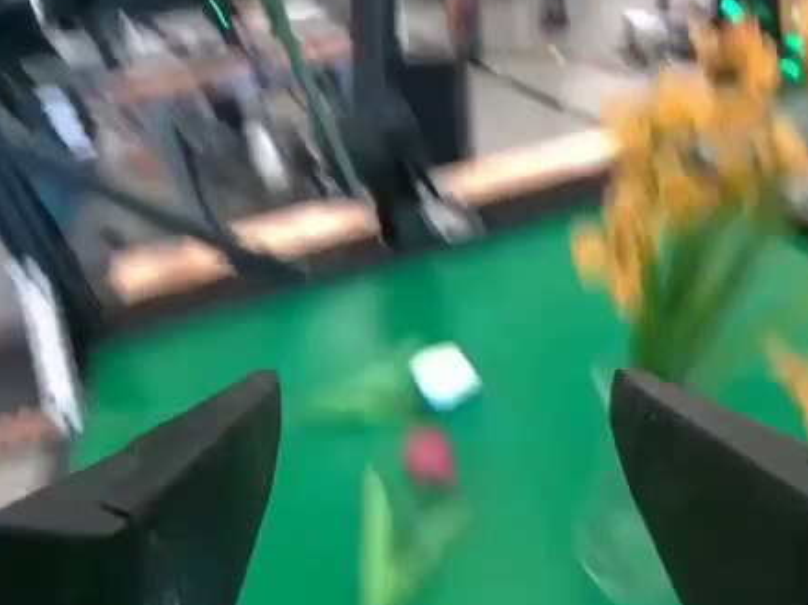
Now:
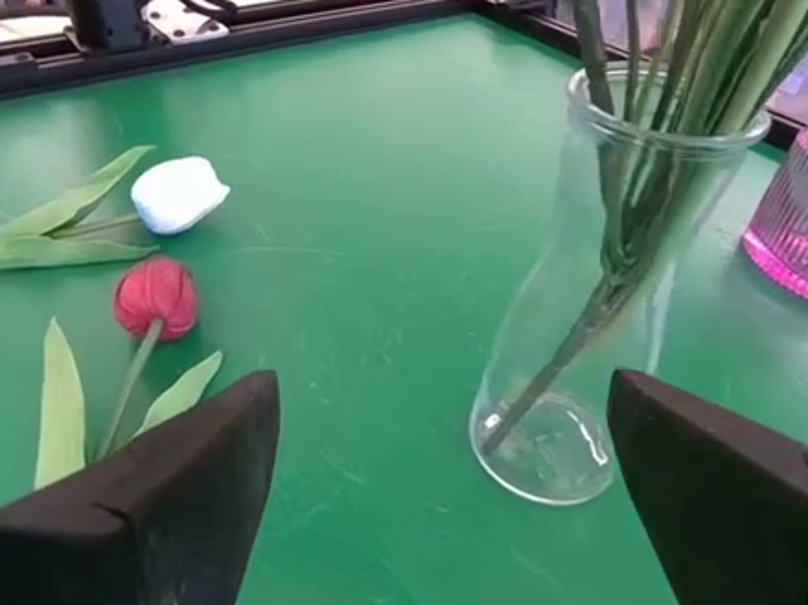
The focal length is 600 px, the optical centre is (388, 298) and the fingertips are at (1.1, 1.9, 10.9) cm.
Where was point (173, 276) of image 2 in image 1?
[441, 448]
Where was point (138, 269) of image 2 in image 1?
[421, 444]
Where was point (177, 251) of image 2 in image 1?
[442, 424]
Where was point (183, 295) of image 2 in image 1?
[447, 462]
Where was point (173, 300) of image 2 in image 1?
[442, 467]
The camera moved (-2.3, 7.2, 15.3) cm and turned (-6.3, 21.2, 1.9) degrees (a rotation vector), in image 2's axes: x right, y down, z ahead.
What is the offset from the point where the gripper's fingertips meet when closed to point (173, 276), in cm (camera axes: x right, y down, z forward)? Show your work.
In image 1: (441, 448)
Lens distortion: small
With the camera's turn undone = (441, 448) rotated by (6.3, -21.2, -1.9) degrees = (219, 385)
Disparity in y = 385 - 276 = 109 px
Pixels from centre = 385 - 298 = 87 px
Depth = (focal length × move down - pixels from centre × move ahead) / disparity = (600 × 7.2 - 87 × 15.3) / 109 = (4320 - 1331.1) / 109 = 2988.9 / 109 = 27.4 cm
Right of the camera = (x - centre x) × depth / focal length = (173 - 388) × 27.4 / 600 = -9.8 cm
Down from the camera = (y - centre y) × depth / focal length = (276 - 298) × 27.4 / 600 = -1.0 cm
Offset = (right, down, depth) - fingertips = (-9.8, -1.0, 27.4) - (1.1, 1.9, 10.9) = (-10.9, -2.9, 16.5) cm
Between the fingers? no
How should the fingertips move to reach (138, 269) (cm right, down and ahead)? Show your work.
In image 1: (421, 444)
Lens distortion: small
With the camera's turn undone = (421, 444) rotated by (6.3, -21.2, -1.9) degrees = (198, 383)
Disparity in y = 383 - 269 = 114 px
Pixels from centre = 383 - 298 = 85 px
Depth = (focal length × move down - pixels from centre × move ahead) / disparity = (600 × 7.2 - 85 × 15.3) / 114 = (4320 - 1300.5) / 114 = 3019.5 / 114 = 26.5 cm
Right of the camera = (x - centre x) × depth / focal length = (138 - 388) × 26.5 / 600 = -11.0 cm
Down from the camera = (y - centre y) × depth / focal length = (269 - 298) × 26.5 / 600 = -1.3 cm
Offset = (right, down, depth) - fingertips = (-11.0, -1.3, 26.5) - (1.1, 1.9, 10.9) = (-12.1, -3.2, 15.6) cm
Between the fingers? no
